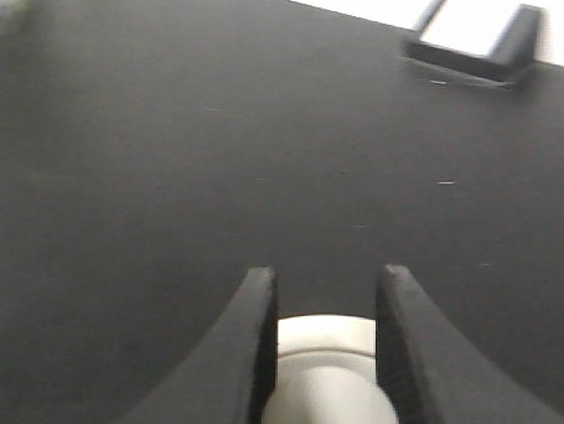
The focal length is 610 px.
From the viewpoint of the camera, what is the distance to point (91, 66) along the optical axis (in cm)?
84.4

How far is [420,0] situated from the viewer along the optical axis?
84.6 cm

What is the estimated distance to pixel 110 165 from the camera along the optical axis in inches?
24.94

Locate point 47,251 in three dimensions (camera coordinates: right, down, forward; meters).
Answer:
(-0.194, 0.031, 0.530)

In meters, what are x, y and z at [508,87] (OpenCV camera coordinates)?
(0.269, -0.148, 0.706)

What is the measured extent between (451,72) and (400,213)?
0.299 m

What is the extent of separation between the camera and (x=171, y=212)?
560 mm

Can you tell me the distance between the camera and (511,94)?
27.09 inches

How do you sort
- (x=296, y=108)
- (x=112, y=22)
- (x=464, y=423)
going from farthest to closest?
(x=112, y=22) → (x=296, y=108) → (x=464, y=423)

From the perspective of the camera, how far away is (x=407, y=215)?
0.529 metres

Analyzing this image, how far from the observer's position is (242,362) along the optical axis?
0.290ft

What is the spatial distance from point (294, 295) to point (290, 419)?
1.209 feet

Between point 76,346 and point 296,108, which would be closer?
point 76,346

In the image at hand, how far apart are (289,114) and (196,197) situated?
17.5cm

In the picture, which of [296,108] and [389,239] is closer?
[389,239]

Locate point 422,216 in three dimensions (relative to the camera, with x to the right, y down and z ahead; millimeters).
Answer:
(121, 4, 527)

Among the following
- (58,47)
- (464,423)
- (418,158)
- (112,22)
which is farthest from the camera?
(112,22)

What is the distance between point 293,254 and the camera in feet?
1.643

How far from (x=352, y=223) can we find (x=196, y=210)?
142 millimetres

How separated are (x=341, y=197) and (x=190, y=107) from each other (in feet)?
0.846

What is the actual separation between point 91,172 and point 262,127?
18.3cm

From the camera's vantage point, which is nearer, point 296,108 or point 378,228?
point 378,228

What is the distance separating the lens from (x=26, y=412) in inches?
15.94
